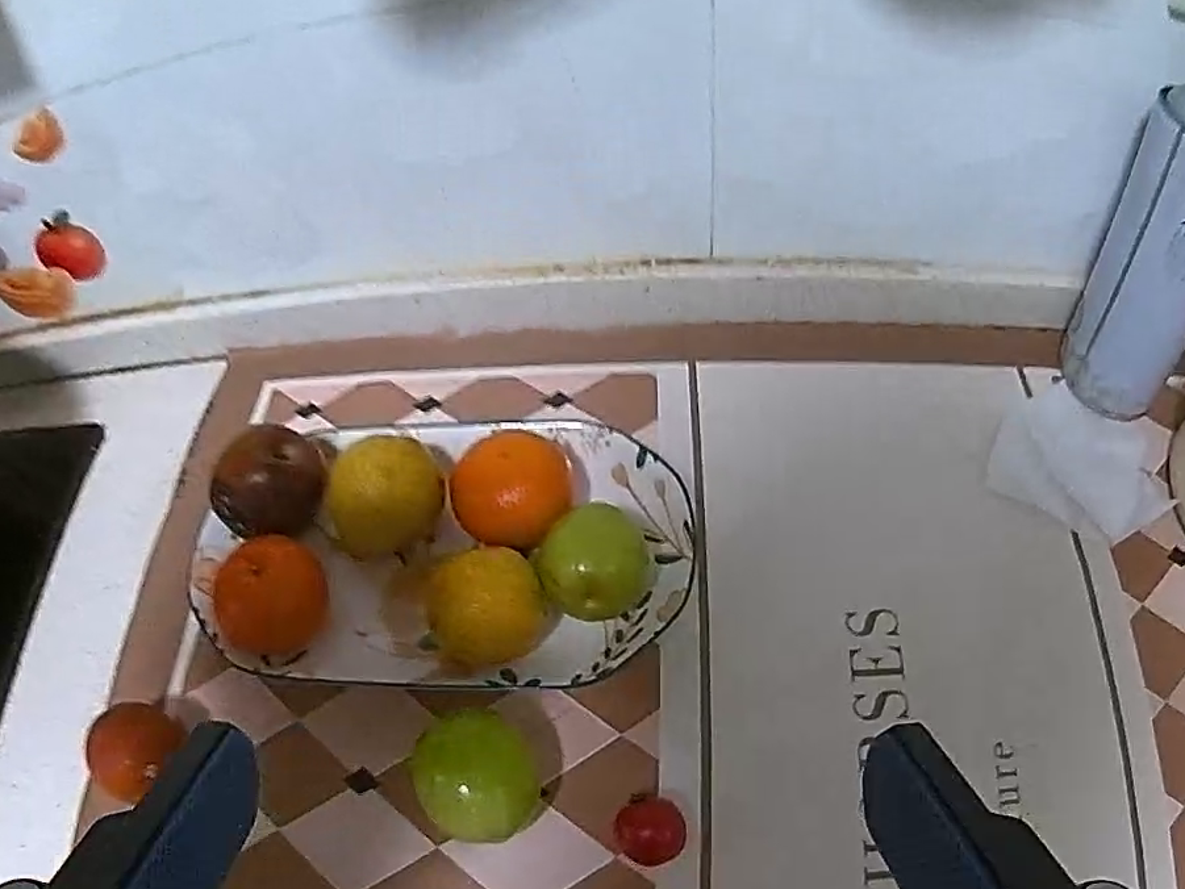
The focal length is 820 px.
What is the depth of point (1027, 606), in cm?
38.6
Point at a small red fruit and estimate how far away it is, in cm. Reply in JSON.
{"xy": [646, 827], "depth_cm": 33.0}
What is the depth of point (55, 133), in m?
0.407
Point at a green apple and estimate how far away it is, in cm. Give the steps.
Location: (596, 559)
Opposite edges: (556, 523), (636, 603)
Span in pixels = √((636 - 556)² + (603 - 523)²) = 113 px
Actual span ≈ 5.3 cm
Distance = focal length × actual span / span in pixels = 820 × 5.3 / 113 = 38.5 cm
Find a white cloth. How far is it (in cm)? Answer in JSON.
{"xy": [1063, 459], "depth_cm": 41.8}
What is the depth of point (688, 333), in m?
0.522
